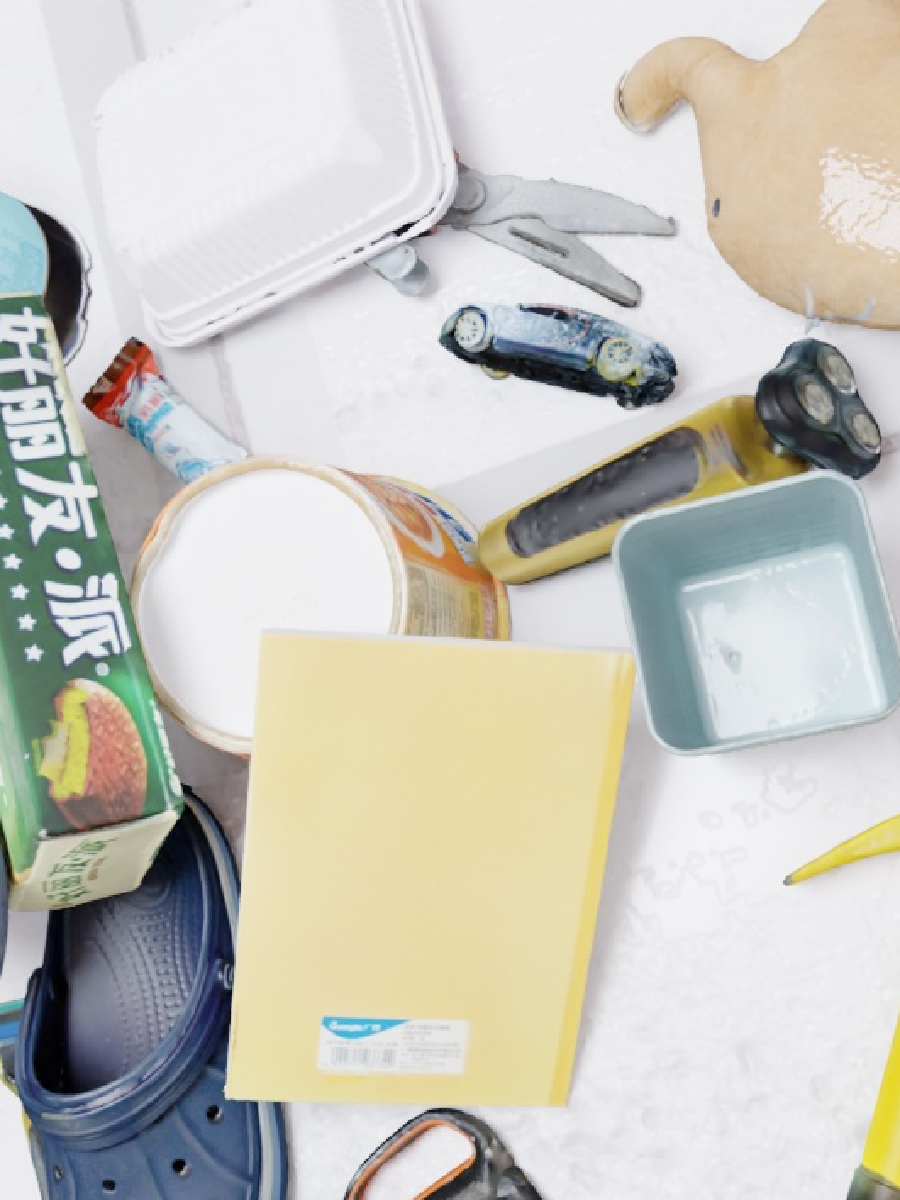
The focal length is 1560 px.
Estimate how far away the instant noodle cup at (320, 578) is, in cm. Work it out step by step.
Edges: (150, 679), (476, 530)
Physical span ~ 15.3 cm
Span in the image = sqrt((476 - 150)**2 + (679 - 530)**2) = 358 px
Depth = focal length * physical span / span in the image = 1560 * 15.3 / 358 = 66.7 cm
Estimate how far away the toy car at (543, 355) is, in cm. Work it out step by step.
Edges: (445, 322), (675, 376)
Physical span ~ 10.2 cm
Span in the image = sqrt((675 - 445)**2 + (376 - 322)**2) = 236 px
Depth = focal length * physical span / span in the image = 1560 * 10.2 / 236 = 67.4 cm
